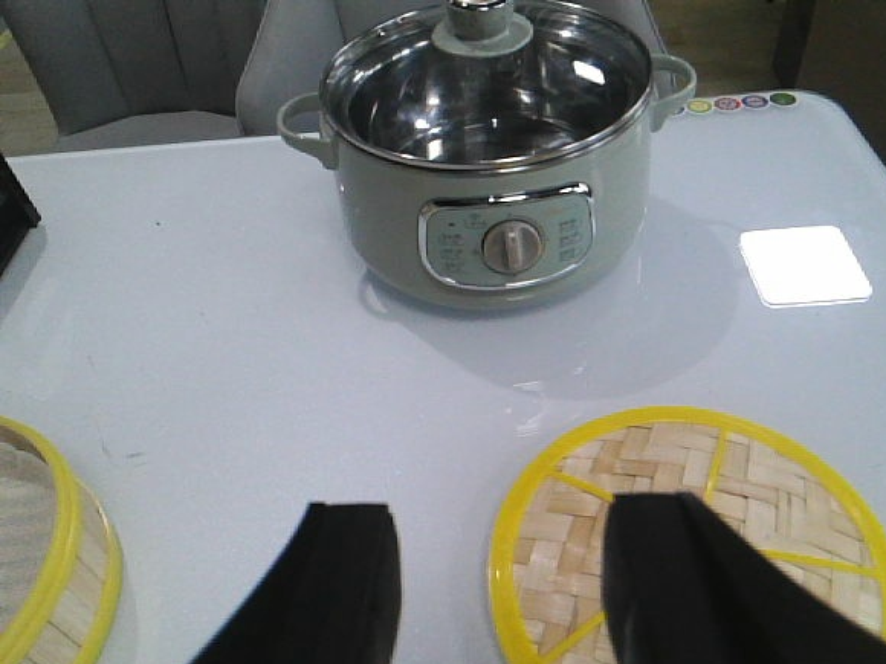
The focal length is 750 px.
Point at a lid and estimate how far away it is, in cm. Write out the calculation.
Pixel: (552, 60)
Endpoints: (321, 85), (651, 85)
Size in the image = 651 − 321 = 330 px
True size ≈ 23.4 cm
Distance from the camera = focal length × true size / size in the image = 750 × 23.4 / 330 = 53.2 cm
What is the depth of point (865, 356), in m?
0.532
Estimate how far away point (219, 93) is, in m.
1.380
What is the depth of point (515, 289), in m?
0.528
